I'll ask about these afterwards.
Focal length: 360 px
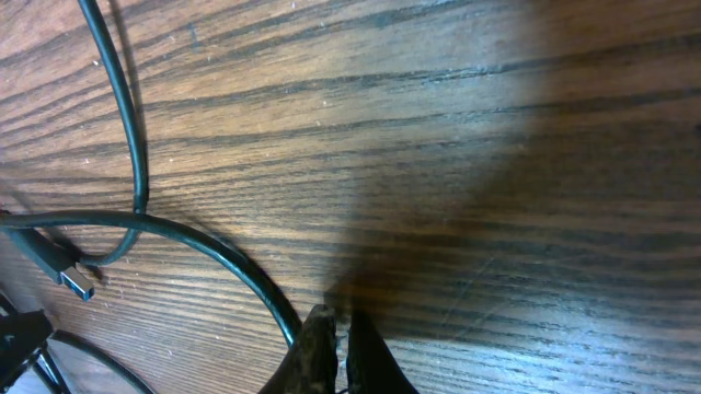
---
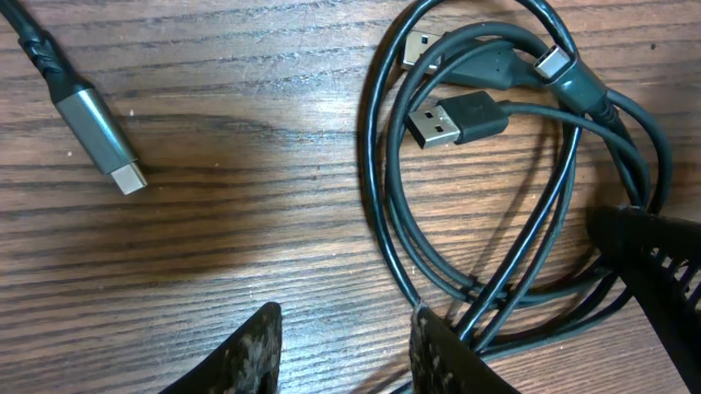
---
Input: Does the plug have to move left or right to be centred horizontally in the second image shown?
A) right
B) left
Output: B)
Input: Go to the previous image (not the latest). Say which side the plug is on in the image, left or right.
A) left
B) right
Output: A)
